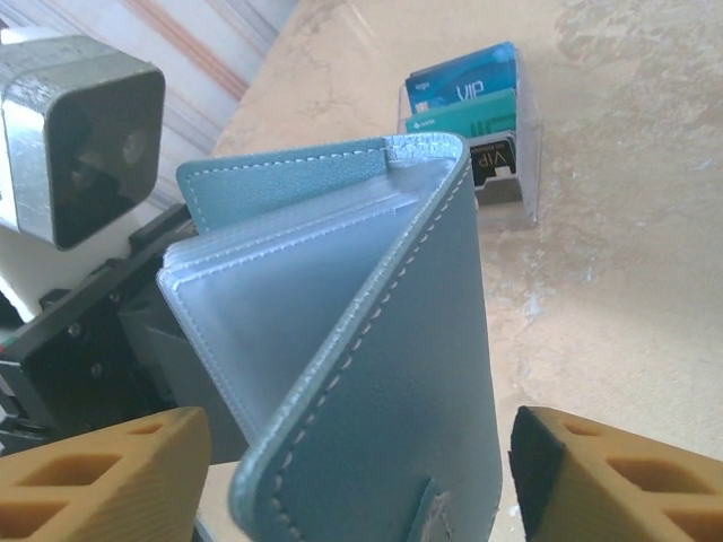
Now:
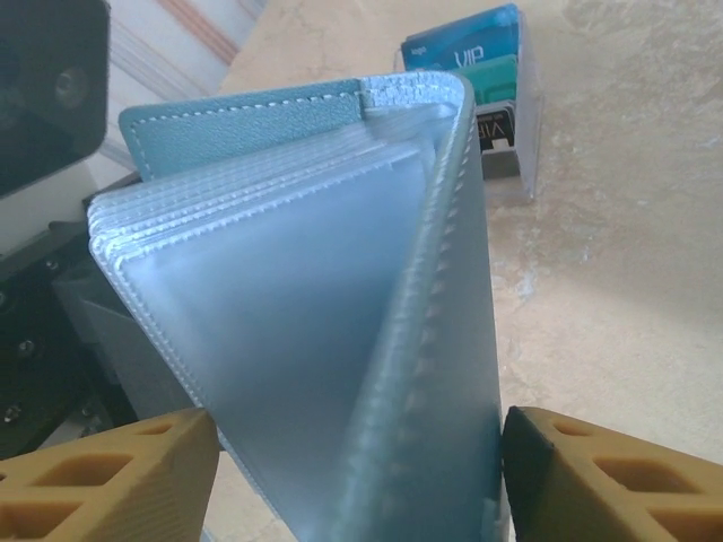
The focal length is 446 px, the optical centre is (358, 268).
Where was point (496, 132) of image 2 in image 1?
[498, 160]
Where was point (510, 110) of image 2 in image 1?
[510, 139]
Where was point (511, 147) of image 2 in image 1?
[513, 174]
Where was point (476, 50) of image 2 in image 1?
[476, 84]
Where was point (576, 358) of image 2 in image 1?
[584, 375]
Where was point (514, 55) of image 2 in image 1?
[513, 89]
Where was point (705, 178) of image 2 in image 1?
[699, 200]
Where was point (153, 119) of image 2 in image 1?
[206, 171]
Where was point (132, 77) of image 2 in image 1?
hidden
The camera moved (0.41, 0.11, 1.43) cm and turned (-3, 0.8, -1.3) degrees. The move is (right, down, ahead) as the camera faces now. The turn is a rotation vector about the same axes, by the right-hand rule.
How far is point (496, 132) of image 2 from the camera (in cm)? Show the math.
Match in image 1: (498, 160)
Lens distortion: small
Without the rotation = (498, 160) rotated by (3, -0.8, 1.3) degrees = (496, 139)
Disparity in y = 139 − 132 = 7 px, too small to triangulate
Estimated depth ≈ 30.8 cm
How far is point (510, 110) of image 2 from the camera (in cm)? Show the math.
Match in image 1: (510, 139)
Lens distortion: small
Without the rotation = (510, 139) rotated by (3, -0.8, 1.3) degrees = (509, 117)
Disparity in y = 117 − 110 = 7 px, too small to triangulate
Estimated depth ≈ 29.6 cm
